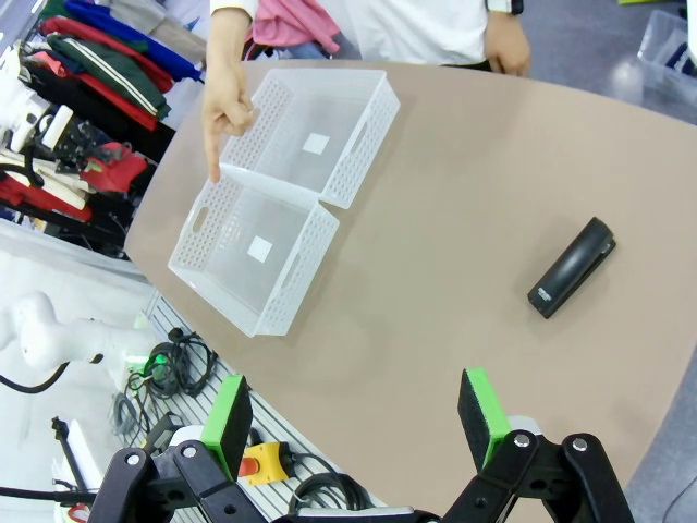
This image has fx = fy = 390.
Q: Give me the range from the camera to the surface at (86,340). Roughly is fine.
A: That's 823 millimeters.
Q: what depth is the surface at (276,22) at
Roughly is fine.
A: About 1847 millimeters.
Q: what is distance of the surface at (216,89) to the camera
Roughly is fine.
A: I'd estimate 446 millimeters.
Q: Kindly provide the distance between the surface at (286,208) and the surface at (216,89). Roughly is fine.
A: Around 255 millimeters, point to point.
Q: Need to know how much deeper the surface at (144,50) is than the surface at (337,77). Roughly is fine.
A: Looks like 926 millimeters.
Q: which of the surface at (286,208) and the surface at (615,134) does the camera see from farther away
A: The surface at (286,208) is further.
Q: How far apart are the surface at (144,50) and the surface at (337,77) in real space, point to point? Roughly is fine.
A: About 1532 millimeters, straight-line.
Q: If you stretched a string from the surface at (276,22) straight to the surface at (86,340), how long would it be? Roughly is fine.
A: 1856 millimeters
